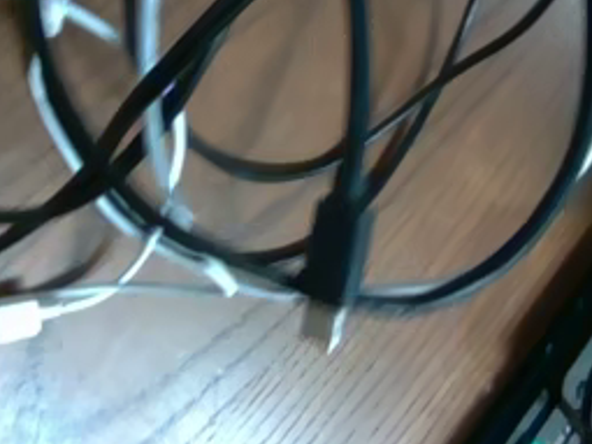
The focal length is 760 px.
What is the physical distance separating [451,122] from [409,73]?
0.032 meters

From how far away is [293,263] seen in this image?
301mm

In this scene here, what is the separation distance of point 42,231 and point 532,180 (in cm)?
23.3

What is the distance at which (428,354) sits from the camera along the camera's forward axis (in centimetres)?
34.4

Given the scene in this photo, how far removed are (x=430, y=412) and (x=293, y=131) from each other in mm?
146

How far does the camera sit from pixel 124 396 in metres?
0.268

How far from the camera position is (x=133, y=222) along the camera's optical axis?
0.858ft

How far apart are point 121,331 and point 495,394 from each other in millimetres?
194

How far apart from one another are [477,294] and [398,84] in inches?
4.16

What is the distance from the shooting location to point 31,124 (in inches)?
9.45

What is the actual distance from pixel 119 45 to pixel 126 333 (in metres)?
0.101

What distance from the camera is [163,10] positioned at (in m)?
0.261

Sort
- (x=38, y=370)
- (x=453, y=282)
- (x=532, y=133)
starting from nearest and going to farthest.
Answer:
(x=38, y=370) < (x=453, y=282) < (x=532, y=133)

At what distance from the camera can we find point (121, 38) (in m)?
0.253

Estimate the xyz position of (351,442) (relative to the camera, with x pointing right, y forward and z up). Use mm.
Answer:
(23, 326, -93)

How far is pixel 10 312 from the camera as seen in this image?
0.243m

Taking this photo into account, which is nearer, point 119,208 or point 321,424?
point 119,208

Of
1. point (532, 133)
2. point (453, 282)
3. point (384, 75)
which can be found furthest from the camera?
point (532, 133)

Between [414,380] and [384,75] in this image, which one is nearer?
[384,75]

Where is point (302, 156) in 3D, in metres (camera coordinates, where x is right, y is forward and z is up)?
(0.002, 0.298, 0.026)

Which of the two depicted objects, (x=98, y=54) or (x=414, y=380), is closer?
(x=98, y=54)

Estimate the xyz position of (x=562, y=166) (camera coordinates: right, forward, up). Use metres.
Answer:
(0.129, 0.377, 0.027)

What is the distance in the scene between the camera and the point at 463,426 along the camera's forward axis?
1.182ft
